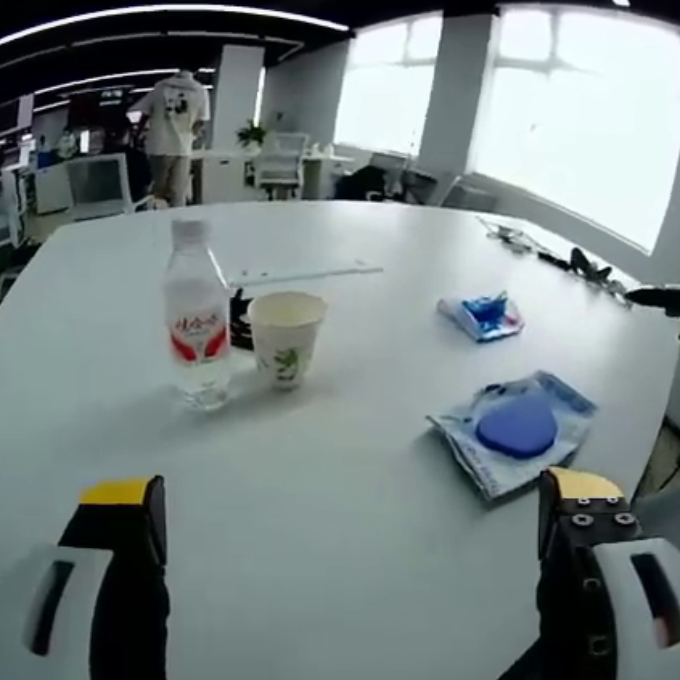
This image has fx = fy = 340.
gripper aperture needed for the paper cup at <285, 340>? 6.1 cm
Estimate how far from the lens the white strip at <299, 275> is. 57.3 cm
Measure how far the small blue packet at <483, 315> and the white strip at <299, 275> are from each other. 31.1 cm
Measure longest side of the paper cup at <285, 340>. 9.1 cm
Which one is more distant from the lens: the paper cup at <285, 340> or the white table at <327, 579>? The paper cup
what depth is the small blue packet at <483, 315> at 51.1 cm
